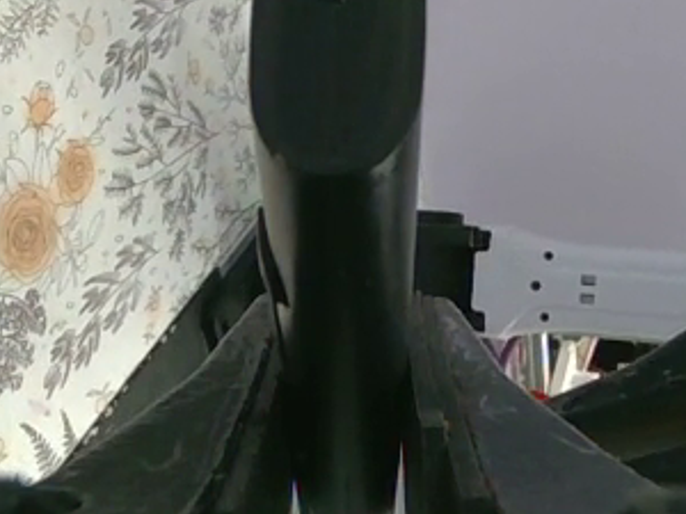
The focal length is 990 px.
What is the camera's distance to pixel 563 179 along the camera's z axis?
912 millimetres

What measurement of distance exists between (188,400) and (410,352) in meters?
0.026

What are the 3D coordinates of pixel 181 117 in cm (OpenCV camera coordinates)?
(-8.8, -7.7, 54.2)

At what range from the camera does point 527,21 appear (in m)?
0.833

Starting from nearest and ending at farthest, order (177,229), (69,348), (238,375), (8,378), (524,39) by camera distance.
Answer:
1. (238,375)
2. (8,378)
3. (69,348)
4. (177,229)
5. (524,39)

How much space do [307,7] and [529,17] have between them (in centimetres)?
79.3

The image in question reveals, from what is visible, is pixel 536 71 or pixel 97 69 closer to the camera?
pixel 97 69

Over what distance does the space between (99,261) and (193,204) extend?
0.302 ft

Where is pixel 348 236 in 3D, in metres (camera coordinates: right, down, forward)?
(0.001, -0.002, 0.080)

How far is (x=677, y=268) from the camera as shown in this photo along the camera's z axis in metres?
0.533

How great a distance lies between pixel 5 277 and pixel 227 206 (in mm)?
198

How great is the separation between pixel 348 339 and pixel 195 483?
22 mm

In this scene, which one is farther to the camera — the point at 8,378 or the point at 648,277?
the point at 648,277

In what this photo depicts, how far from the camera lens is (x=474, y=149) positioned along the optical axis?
3.037ft

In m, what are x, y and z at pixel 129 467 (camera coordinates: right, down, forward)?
(-0.017, 0.017, 0.082)

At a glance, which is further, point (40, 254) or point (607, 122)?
point (607, 122)

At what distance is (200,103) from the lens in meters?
0.559

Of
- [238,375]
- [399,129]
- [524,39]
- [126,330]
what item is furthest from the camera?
[524,39]

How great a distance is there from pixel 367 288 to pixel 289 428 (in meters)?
0.016

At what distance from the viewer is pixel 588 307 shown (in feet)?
1.787

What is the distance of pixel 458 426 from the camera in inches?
3.60

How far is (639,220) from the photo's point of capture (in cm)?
91.0

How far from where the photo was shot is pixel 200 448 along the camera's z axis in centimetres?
8.6
